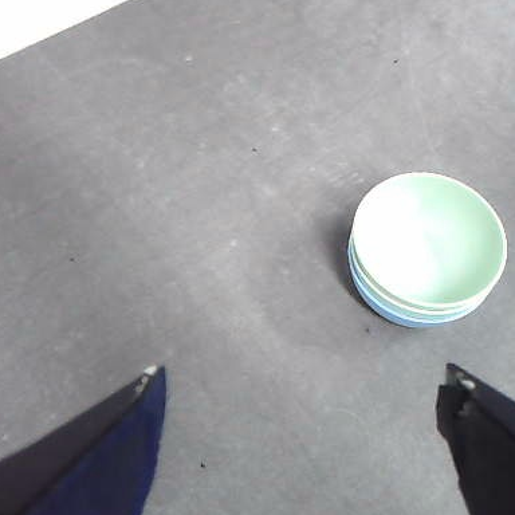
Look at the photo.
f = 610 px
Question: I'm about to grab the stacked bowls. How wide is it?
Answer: 154 millimetres

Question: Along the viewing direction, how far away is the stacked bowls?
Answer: 632 millimetres

